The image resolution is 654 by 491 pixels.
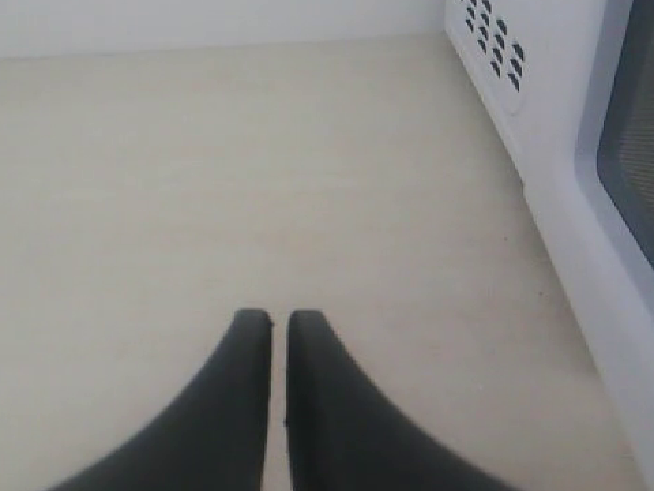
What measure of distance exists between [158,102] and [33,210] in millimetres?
149

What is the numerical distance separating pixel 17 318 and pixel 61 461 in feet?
0.32

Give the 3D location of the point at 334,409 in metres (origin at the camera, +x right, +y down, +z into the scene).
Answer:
(0.001, 0.020, 0.083)

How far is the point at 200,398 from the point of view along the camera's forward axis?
84 millimetres

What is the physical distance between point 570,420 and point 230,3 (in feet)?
1.40

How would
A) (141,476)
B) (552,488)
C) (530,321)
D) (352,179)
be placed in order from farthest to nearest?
(352,179)
(530,321)
(552,488)
(141,476)

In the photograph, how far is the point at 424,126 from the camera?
486mm

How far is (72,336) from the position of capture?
34.5cm

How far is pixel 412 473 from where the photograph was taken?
0.07 m

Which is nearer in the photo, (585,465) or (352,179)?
(585,465)

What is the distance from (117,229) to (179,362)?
117 millimetres

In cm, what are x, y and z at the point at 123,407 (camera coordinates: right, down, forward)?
(-9.4, 7.4, 31.1)

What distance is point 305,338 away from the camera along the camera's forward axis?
10.6 cm

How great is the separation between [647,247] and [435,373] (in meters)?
0.11

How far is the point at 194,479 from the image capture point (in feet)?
0.21

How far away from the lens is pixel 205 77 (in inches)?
22.08

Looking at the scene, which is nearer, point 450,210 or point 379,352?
point 379,352

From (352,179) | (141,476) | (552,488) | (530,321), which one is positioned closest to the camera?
(141,476)

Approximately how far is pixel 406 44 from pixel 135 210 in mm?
302

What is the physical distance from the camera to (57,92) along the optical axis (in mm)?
549

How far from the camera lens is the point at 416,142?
46.9 cm

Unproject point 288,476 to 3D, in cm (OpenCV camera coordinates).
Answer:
(-1.6, 9.4, 28.3)

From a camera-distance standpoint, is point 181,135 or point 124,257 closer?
point 124,257
